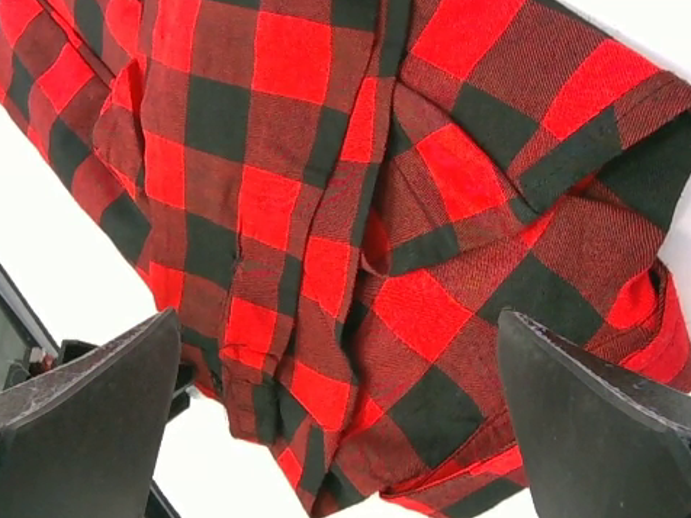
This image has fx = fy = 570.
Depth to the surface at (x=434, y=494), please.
25.7 centimeters
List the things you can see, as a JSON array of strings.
["red and black checked garment", "white surface", "two gripper fingers", "dark equipment at the lower left"]
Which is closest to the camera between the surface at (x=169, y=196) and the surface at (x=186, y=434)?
the surface at (x=169, y=196)
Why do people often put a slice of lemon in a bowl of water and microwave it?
To loosen grime and freshen the microwave
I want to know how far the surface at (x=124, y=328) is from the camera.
42.3 centimeters
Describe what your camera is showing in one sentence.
A crumpled red and black checked garment lies on a white surface, with two dark gripper fingers reaching in from the lower corners and some dark equipment at the lower left.
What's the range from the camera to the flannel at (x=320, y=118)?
27.3 centimeters
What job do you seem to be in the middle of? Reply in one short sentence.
I seem to be handling a piece of clothing, perhaps to fold it or spread it out.
